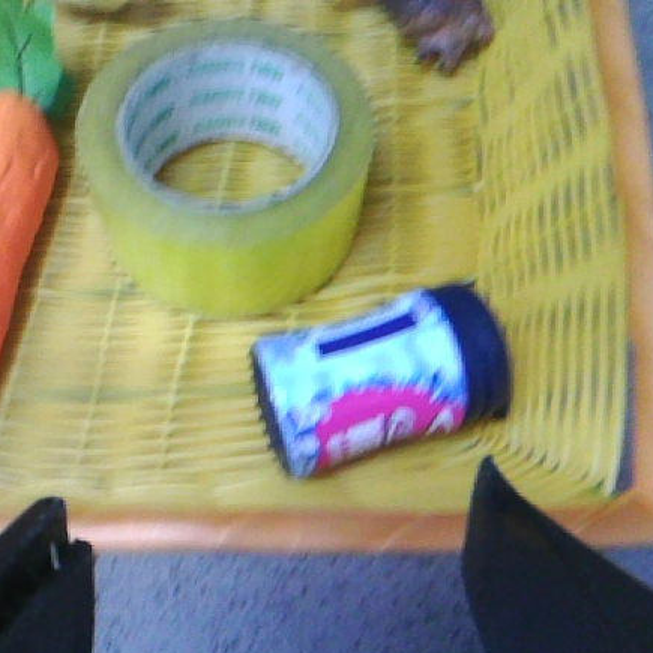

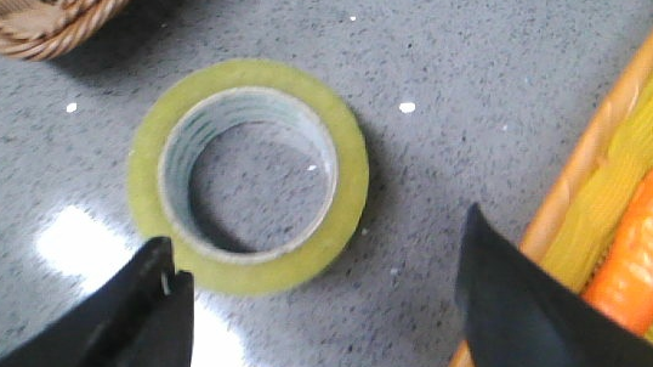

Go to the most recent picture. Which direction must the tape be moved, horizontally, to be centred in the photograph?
right
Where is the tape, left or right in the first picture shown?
left
